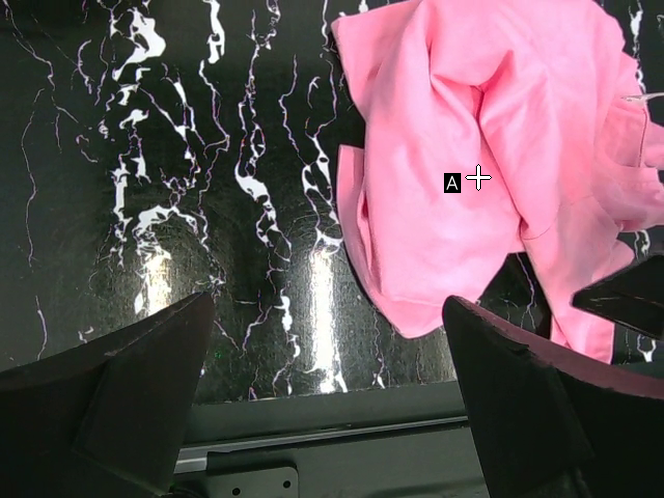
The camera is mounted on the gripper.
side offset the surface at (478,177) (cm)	12.6 right
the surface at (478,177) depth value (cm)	34.9
